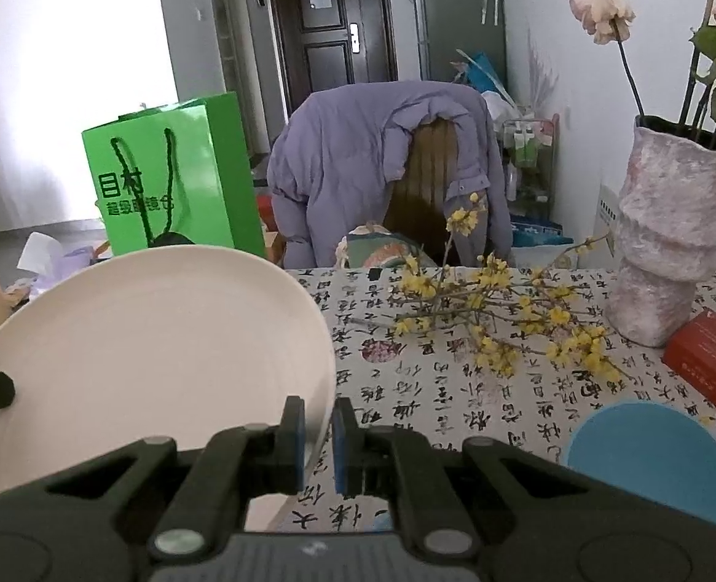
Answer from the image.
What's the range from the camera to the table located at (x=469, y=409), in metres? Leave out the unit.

0.423

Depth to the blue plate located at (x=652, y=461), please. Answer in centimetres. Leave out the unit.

30.3

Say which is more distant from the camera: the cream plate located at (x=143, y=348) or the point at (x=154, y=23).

point at (x=154, y=23)

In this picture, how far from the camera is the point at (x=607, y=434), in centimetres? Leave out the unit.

31.0

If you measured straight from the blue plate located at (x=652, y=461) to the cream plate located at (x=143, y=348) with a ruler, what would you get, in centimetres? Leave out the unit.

38.2

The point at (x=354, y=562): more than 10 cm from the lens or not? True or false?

False

